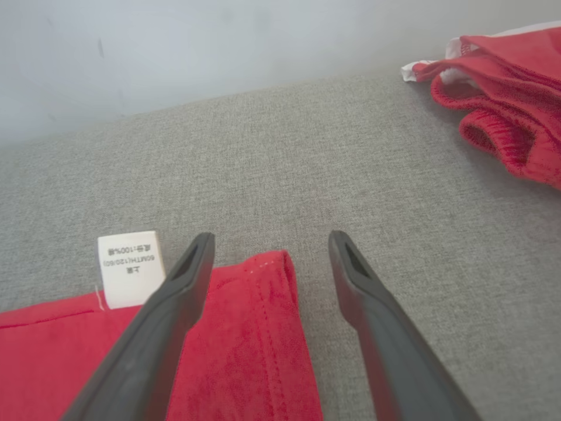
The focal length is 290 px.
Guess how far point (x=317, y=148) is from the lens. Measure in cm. ~18 centimeters.
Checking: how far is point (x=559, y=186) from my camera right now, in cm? ~12 centimeters.
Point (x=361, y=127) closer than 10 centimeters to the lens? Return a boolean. False
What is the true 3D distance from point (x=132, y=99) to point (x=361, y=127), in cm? ~32 centimeters.
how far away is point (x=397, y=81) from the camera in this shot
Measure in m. ~0.21 meters.
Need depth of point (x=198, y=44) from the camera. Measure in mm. ~330 millimeters.
